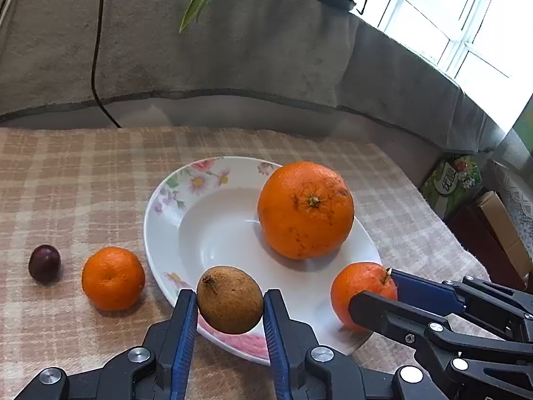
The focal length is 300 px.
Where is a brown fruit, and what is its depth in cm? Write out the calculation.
Location: (229, 296)
Opposite edges: (229, 267), (229, 333)
Apparent size = 333 - 267 = 66 px
Real size ~ 2.7 cm
Distance = focal length * real size / apparent size = 300 * 2.7 / 66 = 12.3 cm
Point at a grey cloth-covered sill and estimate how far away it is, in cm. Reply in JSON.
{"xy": [269, 42], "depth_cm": 30.3}
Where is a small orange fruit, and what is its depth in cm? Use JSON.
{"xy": [355, 279], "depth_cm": 15.2}
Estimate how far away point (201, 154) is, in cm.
30.2
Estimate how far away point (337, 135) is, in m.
0.458
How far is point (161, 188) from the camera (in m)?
0.200
